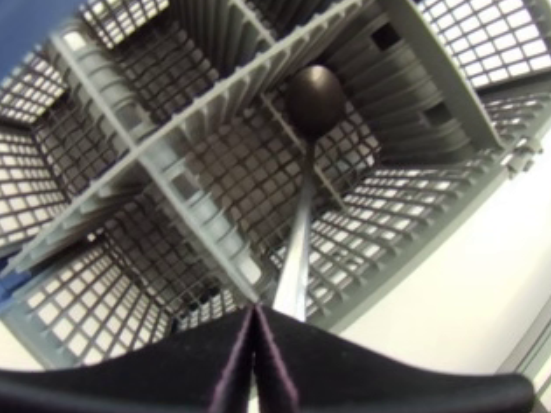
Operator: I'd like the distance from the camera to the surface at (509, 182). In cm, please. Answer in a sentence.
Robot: Along the camera's viewing axis, the surface at (509, 182) is 25.4 centimetres out.
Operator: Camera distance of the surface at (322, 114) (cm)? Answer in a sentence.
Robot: From the lens, the surface at (322, 114) is about 18.2 centimetres away.
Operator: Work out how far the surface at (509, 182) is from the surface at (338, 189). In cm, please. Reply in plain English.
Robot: Straight-line distance, the surface at (509, 182) to the surface at (338, 189): 13.9 centimetres.
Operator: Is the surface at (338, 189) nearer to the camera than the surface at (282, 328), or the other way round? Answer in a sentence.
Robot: Of the surface at (338, 189) and the surface at (282, 328), the one nearer the lens is the surface at (282, 328).
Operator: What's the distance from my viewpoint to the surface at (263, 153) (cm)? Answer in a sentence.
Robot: The surface at (263, 153) appears at a camera distance of 22.1 centimetres.
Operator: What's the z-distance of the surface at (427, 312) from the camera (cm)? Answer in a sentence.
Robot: The photo places the surface at (427, 312) at a depth of 25.0 centimetres.
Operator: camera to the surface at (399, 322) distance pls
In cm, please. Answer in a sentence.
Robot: Along the camera's viewing axis, the surface at (399, 322) is 24.7 centimetres out.
